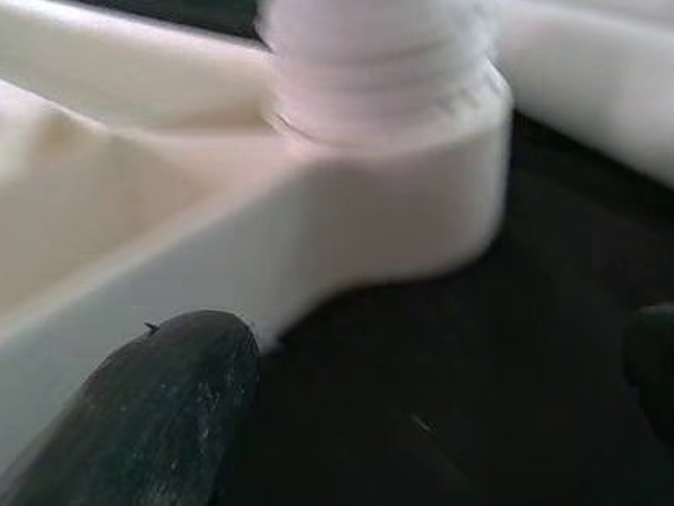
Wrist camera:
the spot at pixel [183, 429] depth from viewpoint	7 cm.
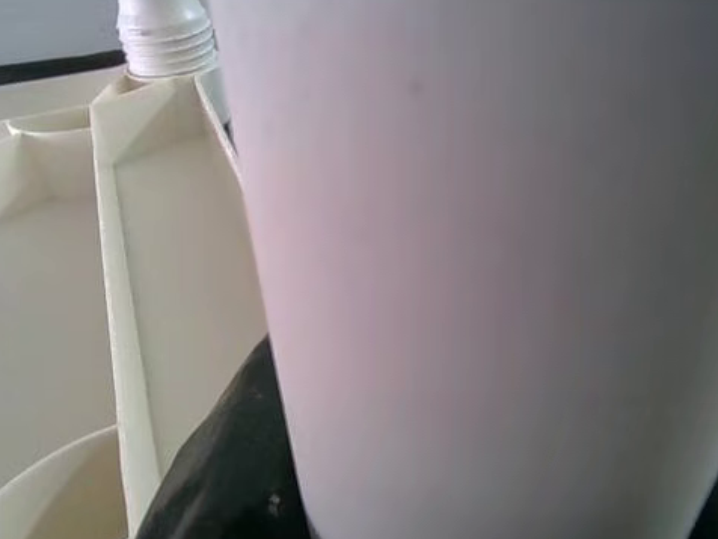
the leg @ [498, 210] depth from viewpoint	5 cm.
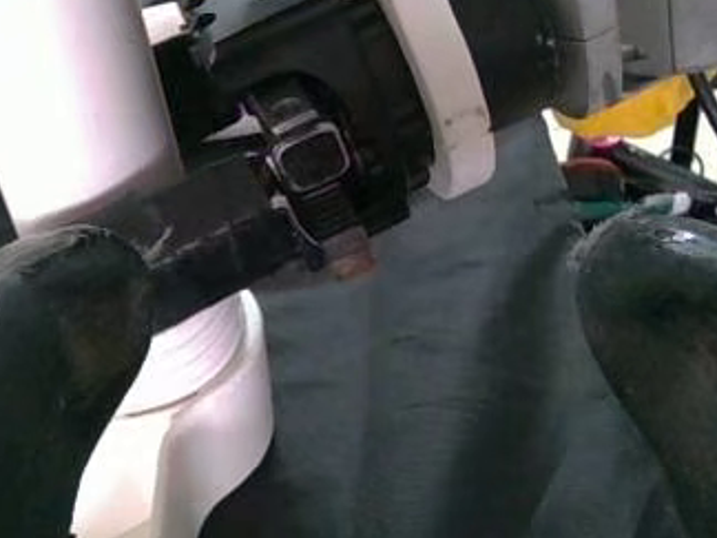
the corner socket @ [184, 395] depth from viewpoint	21 cm.
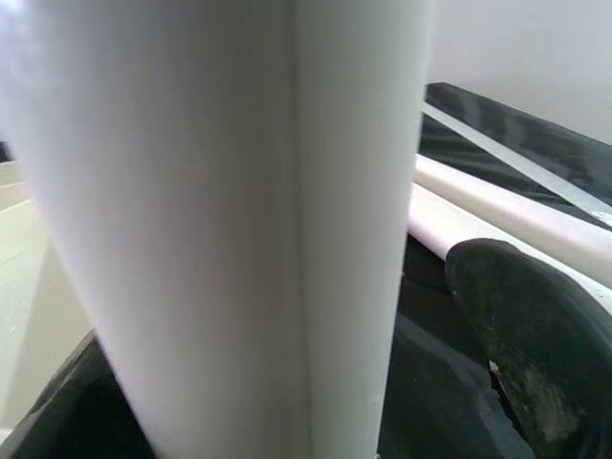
the leg @ [239, 229] depth from viewpoint	5 cm.
